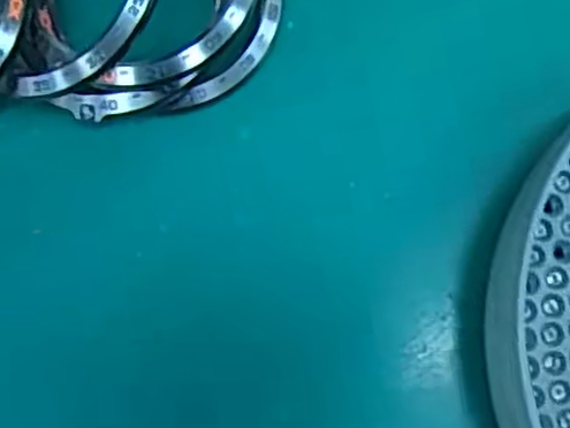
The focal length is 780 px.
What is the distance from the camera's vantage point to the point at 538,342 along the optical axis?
0.448 feet

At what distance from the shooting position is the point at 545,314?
13.8 cm

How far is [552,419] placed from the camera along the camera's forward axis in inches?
5.26

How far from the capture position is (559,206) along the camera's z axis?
14.3 centimetres
